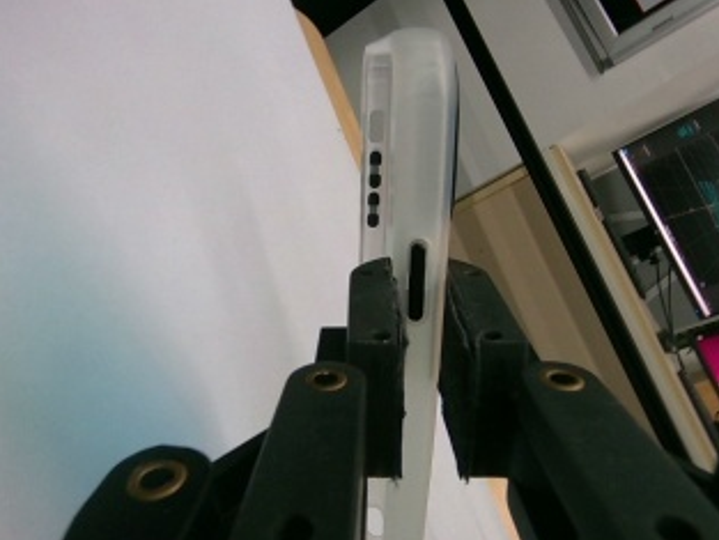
(1) Give the 3D distance separating the spot at 143,21 and the case at 410,134. (in centimeters) Roughly is fine.
Solution: About 29 centimeters.
(2) Tell me the distance from the viewpoint to the spot at 263,166. (in centimeters) Roughly is fine.
Solution: About 34 centimeters.
(3) Say the depth of the spot at 109,345. (in centimeters) Roughly is fine.
Solution: About 19 centimeters.
